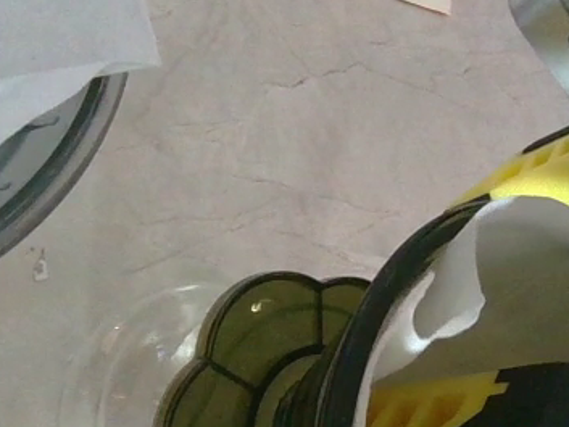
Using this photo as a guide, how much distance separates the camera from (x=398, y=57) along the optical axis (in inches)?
14.94

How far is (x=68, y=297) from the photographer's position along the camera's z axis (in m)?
0.247

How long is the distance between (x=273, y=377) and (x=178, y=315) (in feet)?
0.353

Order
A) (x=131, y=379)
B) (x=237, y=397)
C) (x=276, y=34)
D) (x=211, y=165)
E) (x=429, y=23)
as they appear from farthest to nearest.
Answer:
(x=429, y=23) > (x=276, y=34) > (x=211, y=165) > (x=131, y=379) > (x=237, y=397)

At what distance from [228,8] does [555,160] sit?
0.187 metres

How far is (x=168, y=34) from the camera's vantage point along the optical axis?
0.295 metres

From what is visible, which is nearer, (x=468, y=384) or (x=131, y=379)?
(x=468, y=384)

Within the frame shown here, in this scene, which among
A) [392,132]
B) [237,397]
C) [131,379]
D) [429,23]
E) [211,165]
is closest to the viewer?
[237,397]

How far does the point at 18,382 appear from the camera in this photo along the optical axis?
23.0 cm

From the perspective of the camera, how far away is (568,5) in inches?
4.07

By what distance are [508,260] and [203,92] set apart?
7.49 inches

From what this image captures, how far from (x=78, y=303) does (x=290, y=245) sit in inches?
4.12

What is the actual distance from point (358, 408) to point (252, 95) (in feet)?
0.768

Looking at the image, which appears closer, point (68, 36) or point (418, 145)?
point (68, 36)

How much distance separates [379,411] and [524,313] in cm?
4.8

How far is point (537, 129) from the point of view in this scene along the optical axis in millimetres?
448

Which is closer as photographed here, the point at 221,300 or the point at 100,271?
the point at 221,300

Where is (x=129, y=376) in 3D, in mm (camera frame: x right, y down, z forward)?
(-61, 65, 252)

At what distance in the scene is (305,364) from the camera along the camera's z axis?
17.7 centimetres

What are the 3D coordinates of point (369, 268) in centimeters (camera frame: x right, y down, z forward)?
(4.6, 2.9, 33.4)

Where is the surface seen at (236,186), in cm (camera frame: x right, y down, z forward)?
(-2.2, -1.2, 29.9)

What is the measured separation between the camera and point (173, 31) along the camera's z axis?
0.974ft

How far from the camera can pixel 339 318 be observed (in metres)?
0.187
